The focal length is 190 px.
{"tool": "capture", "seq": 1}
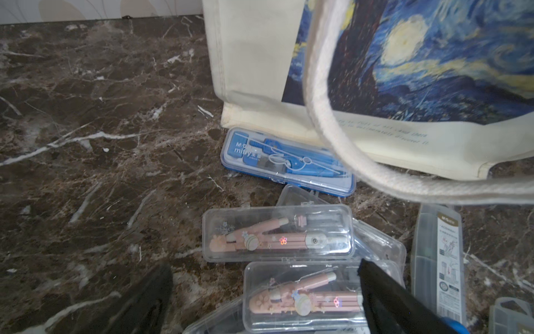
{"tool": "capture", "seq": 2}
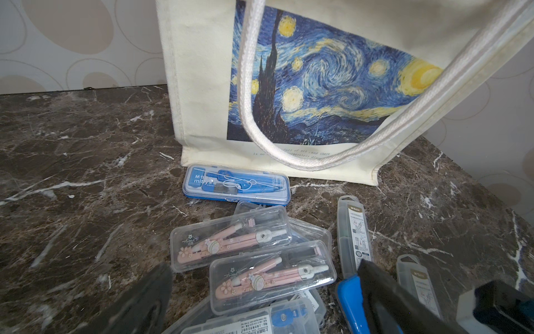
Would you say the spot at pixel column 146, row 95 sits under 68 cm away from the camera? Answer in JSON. {"value": true}
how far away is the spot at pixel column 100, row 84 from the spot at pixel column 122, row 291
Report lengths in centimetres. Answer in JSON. {"value_cm": 38.4}
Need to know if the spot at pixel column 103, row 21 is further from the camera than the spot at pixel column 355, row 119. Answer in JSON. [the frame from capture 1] {"value": true}
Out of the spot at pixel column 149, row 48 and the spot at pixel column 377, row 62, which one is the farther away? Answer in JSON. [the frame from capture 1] {"value": "spot at pixel column 149, row 48"}
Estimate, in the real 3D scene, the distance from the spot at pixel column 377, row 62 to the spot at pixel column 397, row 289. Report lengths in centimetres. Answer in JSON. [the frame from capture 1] {"value_cm": 14.2}
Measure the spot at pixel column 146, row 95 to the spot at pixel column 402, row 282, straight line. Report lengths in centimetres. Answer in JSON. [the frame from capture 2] {"value_cm": 51.4}
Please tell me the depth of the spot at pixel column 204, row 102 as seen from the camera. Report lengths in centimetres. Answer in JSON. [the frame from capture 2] {"value_cm": 21.2}
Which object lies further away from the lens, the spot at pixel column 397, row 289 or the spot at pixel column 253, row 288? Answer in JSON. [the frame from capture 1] {"value": "spot at pixel column 253, row 288"}
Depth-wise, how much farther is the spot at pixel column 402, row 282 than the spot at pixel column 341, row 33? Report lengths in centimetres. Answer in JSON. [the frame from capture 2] {"value_cm": 6.3}
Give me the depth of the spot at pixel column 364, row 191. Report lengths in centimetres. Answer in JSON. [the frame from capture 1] {"value_cm": 22.8}
